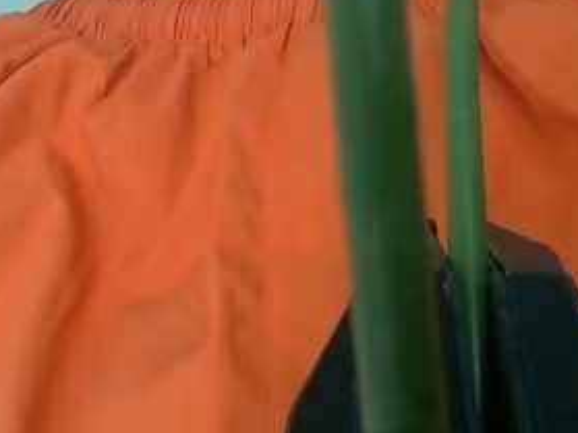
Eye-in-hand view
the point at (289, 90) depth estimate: 23.1 centimetres
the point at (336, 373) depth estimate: 7.0 centimetres
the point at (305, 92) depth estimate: 22.8 centimetres
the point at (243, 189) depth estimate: 22.4 centimetres
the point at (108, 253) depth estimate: 23.7 centimetres
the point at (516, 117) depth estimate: 21.2 centimetres
